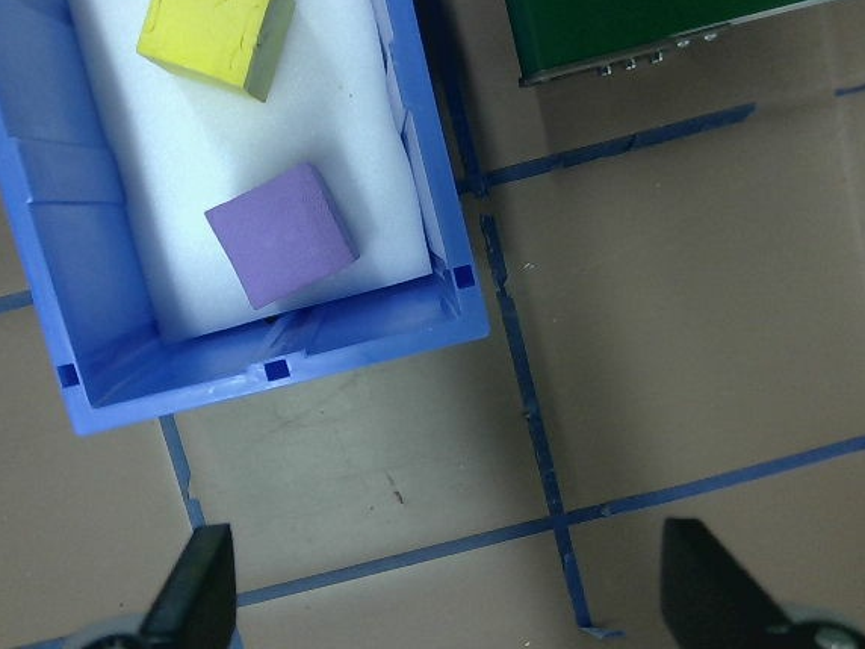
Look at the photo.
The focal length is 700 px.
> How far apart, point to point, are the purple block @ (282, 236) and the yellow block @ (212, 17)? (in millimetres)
114
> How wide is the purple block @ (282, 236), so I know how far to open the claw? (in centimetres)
6.1
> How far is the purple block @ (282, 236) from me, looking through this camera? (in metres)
0.365
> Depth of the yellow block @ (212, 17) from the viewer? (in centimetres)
34.9
